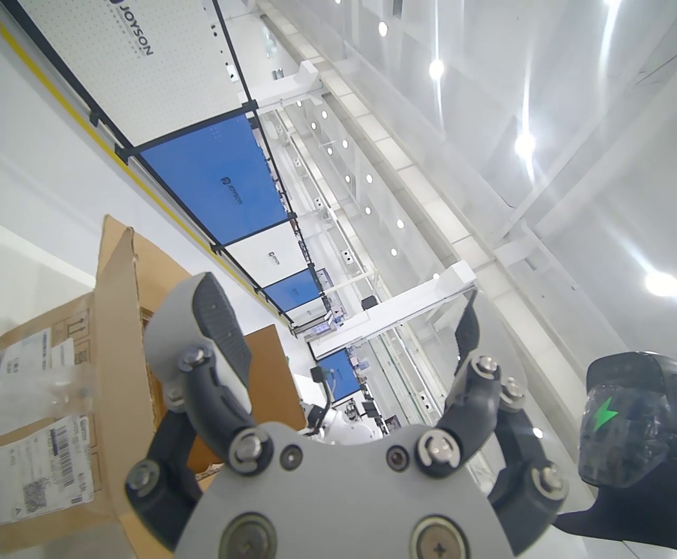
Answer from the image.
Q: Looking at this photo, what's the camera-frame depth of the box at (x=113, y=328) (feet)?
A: about 0.8 feet
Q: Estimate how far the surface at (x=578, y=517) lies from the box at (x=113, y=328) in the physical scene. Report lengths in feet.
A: about 2.2 feet
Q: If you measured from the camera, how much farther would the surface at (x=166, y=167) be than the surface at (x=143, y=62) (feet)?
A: about 2.0 feet
